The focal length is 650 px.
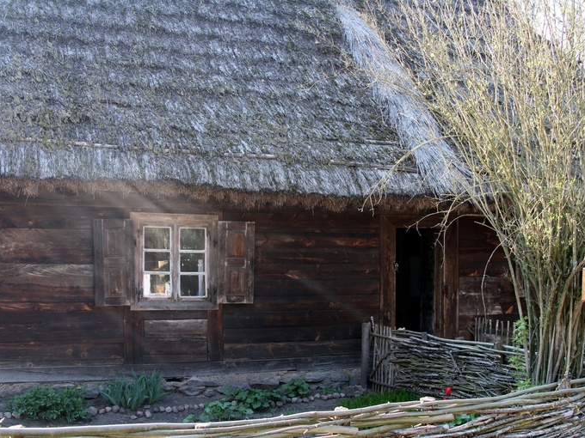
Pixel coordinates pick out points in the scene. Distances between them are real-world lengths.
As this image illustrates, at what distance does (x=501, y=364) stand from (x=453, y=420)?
5.79 feet

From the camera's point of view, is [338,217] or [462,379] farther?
[338,217]

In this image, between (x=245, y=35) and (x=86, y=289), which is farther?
(x=245, y=35)

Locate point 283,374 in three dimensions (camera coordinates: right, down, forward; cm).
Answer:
(-10, 170, 703)

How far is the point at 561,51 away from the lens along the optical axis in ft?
13.3

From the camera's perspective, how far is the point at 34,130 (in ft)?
19.0

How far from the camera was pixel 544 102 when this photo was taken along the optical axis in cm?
431

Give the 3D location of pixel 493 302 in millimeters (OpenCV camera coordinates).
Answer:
(2490, 1039, 7972)

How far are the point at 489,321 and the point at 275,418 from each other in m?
4.99

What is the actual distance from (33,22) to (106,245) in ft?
8.71

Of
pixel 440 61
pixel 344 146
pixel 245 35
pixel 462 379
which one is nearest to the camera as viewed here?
pixel 440 61

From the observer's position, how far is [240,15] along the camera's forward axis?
8.19 metres

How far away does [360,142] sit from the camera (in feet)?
22.5

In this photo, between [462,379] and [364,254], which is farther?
[364,254]

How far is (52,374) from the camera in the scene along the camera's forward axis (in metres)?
6.27

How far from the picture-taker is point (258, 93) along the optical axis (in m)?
7.12

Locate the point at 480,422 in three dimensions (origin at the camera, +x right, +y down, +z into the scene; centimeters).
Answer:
(108, 117, 369)

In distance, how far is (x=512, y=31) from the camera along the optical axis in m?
4.54

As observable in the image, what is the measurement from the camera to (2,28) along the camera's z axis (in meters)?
6.80

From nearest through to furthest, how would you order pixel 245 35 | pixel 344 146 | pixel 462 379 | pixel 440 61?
1. pixel 440 61
2. pixel 462 379
3. pixel 344 146
4. pixel 245 35

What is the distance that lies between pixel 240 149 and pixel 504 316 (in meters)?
4.09

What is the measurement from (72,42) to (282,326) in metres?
3.83

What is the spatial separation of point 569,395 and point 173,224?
13.7ft
